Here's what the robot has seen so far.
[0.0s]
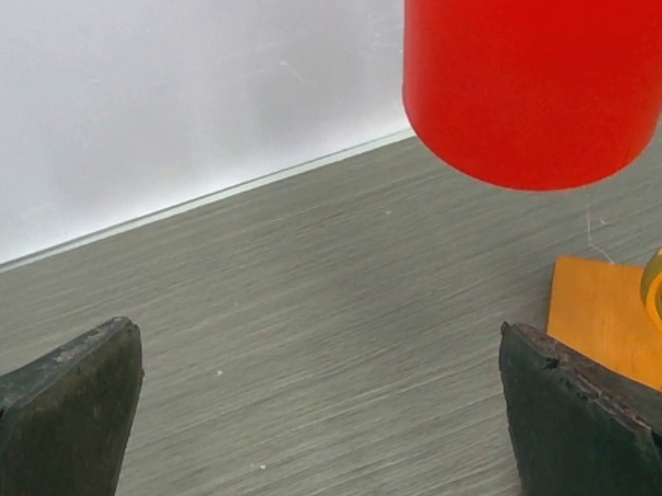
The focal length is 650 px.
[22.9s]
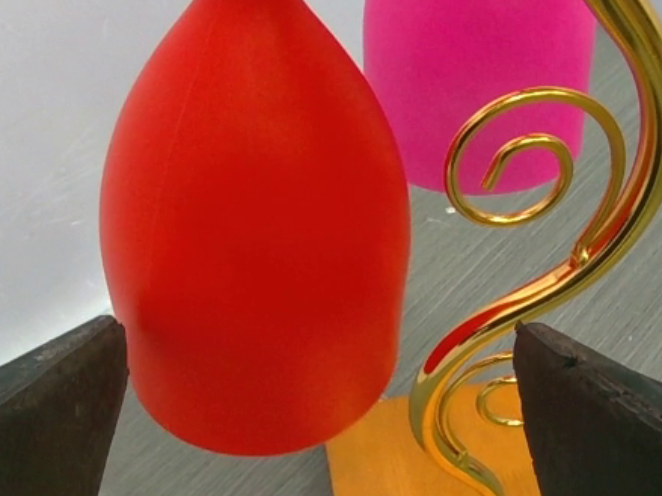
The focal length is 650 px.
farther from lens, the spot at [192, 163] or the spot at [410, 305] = the spot at [410, 305]
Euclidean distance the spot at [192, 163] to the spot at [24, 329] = 0.36 m
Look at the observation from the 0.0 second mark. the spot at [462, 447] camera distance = 0.37 m
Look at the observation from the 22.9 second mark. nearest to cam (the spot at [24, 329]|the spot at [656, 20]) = the spot at [656, 20]
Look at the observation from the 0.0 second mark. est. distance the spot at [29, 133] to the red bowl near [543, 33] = 0.40 m
